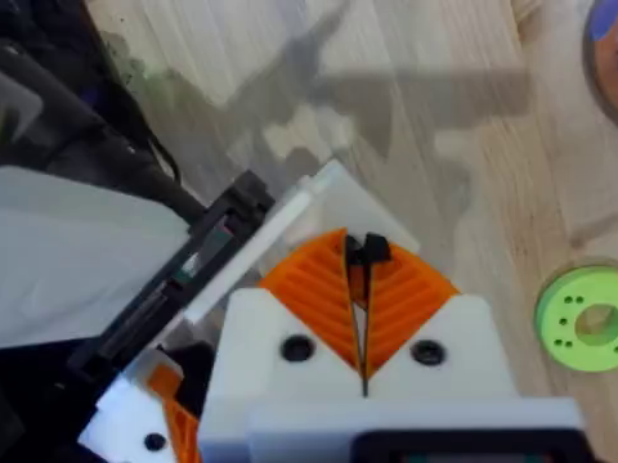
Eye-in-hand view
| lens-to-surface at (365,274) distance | 17.7 centimetres |
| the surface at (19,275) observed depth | 14.4 centimetres |
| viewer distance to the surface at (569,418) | 9.1 centimetres |
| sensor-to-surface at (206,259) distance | 19.2 centimetres |
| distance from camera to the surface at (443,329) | 14.8 centimetres |
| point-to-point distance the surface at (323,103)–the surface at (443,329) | 24.6 centimetres |
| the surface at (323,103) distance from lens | 35.5 centimetres |
